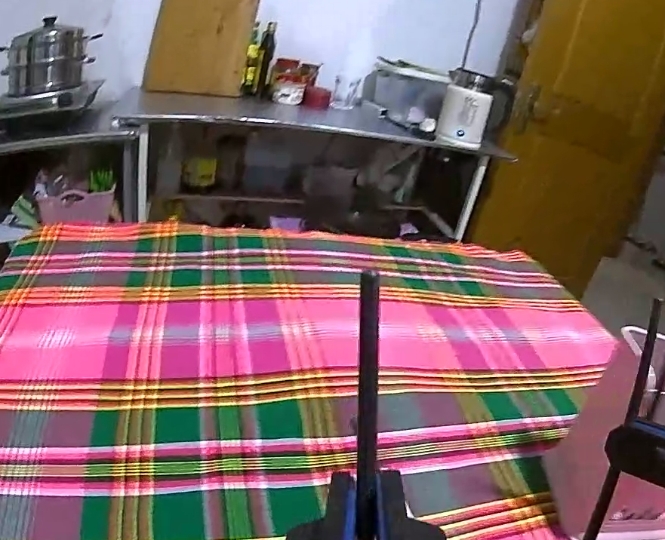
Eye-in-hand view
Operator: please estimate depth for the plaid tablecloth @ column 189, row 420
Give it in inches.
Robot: roughly 12.4 inches
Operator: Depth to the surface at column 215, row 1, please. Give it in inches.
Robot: roughly 50.4 inches
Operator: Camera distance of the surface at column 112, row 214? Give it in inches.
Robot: roughly 44.7 inches
